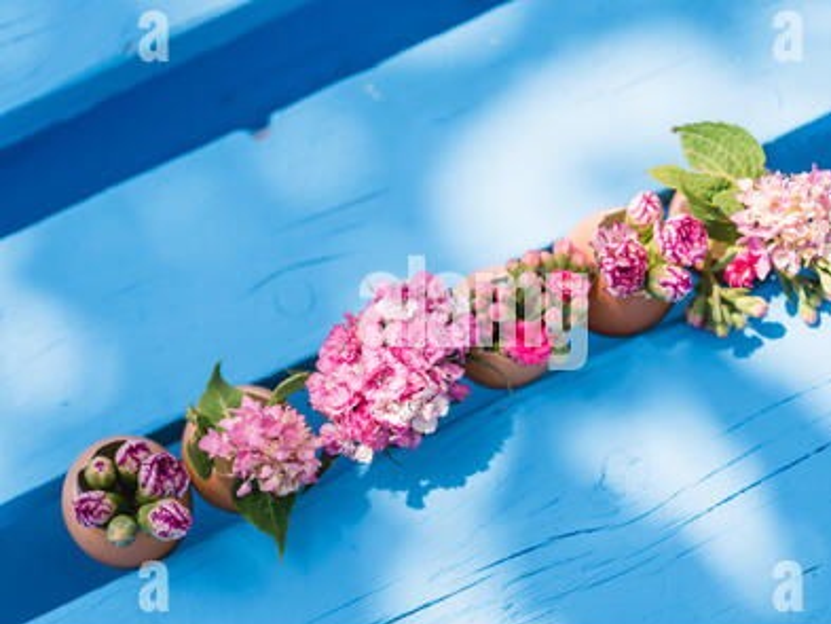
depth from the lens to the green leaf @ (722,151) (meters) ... 0.453
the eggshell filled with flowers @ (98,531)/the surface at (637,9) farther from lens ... surface at (637,9)
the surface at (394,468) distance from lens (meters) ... 0.463
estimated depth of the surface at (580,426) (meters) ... 0.469
